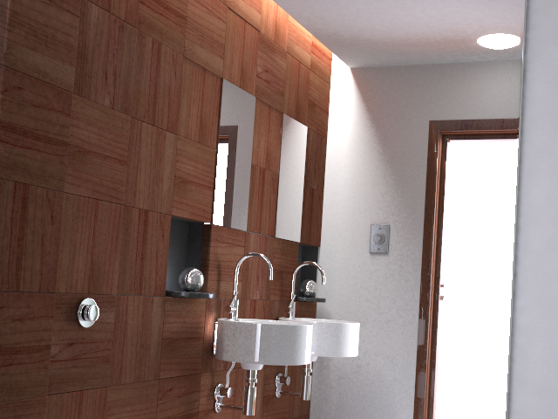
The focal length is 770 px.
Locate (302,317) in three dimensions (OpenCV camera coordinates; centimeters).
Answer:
(6, 25, 177)

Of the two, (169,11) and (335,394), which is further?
(169,11)

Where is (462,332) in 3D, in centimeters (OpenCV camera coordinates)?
(39, 26, 162)

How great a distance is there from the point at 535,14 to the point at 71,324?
1.36 metres

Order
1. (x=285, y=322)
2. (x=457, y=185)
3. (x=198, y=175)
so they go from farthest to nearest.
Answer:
(x=198, y=175), (x=285, y=322), (x=457, y=185)

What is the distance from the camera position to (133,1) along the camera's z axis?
2.08m

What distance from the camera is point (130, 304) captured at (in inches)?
77.7

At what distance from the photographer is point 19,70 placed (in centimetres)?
222

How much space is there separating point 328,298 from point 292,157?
13.5 inches

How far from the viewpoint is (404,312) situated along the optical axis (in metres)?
1.67

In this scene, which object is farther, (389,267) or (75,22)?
(75,22)

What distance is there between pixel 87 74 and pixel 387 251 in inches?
38.2

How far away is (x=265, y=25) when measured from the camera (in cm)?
191

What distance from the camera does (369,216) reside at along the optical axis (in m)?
1.74

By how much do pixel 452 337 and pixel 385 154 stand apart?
0.43m

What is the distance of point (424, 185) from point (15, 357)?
1.20 meters

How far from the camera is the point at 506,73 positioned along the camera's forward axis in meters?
1.65

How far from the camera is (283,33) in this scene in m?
1.88

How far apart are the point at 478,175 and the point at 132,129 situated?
2.97 feet

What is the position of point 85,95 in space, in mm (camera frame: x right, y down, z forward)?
(-515, -303, 2112)

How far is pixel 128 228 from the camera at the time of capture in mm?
2004

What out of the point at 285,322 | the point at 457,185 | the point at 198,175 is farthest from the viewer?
the point at 198,175

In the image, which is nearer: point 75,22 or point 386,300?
point 386,300
